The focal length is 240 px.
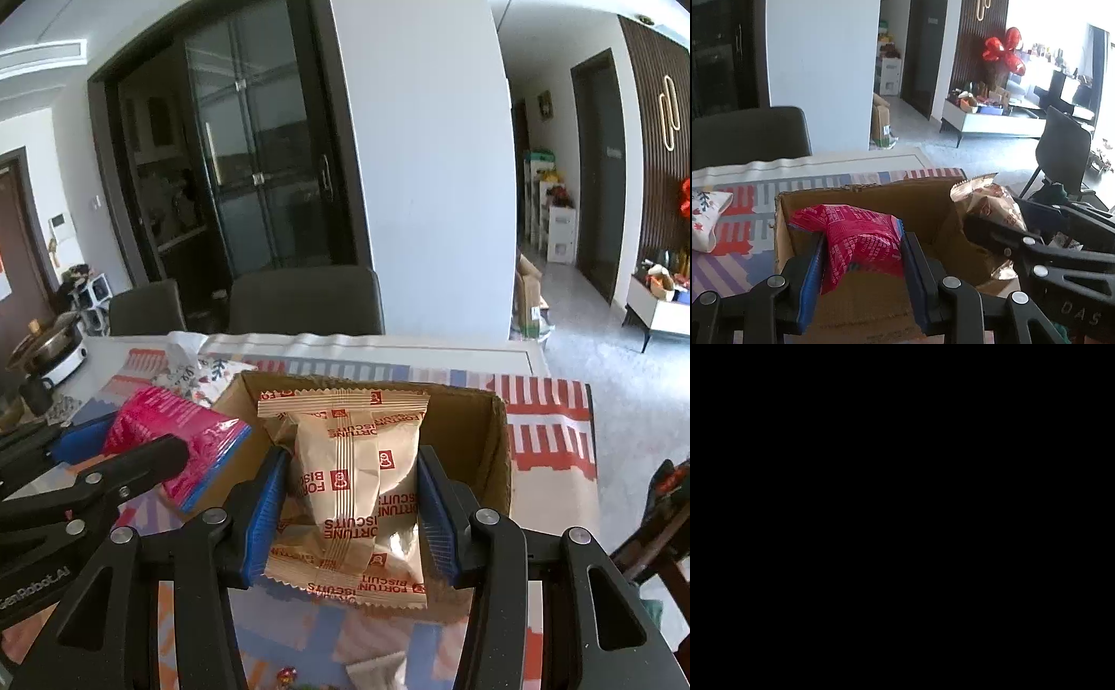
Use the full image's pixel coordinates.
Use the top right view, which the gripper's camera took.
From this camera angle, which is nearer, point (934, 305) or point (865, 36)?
point (934, 305)

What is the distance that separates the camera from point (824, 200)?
0.791 feet

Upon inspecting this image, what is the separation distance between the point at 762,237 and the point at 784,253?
0.20 meters

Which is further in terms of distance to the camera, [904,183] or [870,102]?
[870,102]

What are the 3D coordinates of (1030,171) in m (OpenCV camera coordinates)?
(1.387, -0.015, 2.292)

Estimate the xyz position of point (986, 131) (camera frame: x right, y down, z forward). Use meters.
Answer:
(0.904, -0.431, 2.411)

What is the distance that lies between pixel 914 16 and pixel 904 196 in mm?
3375

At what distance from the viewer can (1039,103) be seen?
311.8 centimetres

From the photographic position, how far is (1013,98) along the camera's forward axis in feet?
8.80

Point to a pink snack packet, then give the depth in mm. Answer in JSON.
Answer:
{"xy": [862, 244], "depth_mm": 109}

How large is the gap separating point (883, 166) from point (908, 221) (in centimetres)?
27.6

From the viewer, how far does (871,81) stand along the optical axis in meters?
1.28

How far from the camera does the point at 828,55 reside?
42.90 inches

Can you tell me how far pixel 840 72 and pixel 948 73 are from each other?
1.55 meters

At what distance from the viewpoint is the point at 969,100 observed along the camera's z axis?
2.19 metres

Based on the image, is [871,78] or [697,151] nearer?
[697,151]

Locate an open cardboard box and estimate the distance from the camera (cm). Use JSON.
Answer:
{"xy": [927, 202], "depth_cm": 30.5}

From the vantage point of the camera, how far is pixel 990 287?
19.4cm

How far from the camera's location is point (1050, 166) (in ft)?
4.24
